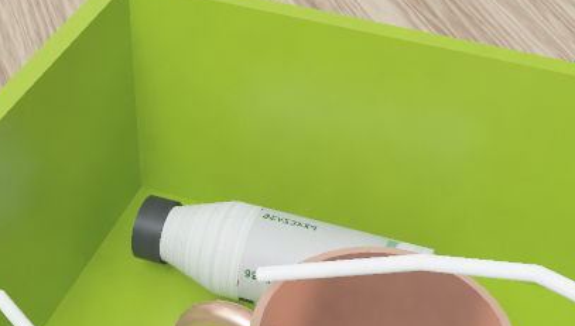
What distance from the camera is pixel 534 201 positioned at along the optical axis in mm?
468

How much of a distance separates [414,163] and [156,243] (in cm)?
12.2

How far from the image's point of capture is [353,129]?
47.7 centimetres

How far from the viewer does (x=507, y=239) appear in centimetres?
48.6

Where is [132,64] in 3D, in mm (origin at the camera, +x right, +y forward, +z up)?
(-72, 495, 46)

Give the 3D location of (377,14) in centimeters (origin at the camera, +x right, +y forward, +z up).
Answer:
(5.9, 69.4, 9.7)

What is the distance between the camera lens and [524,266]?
0.292 m

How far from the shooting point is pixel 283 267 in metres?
0.325

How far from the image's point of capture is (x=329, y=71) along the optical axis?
1.519 ft

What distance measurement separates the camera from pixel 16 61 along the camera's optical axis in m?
0.633

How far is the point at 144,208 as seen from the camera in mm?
474

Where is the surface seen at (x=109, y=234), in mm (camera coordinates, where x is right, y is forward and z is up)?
(-87, 512, -35)

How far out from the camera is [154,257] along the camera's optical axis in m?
0.474
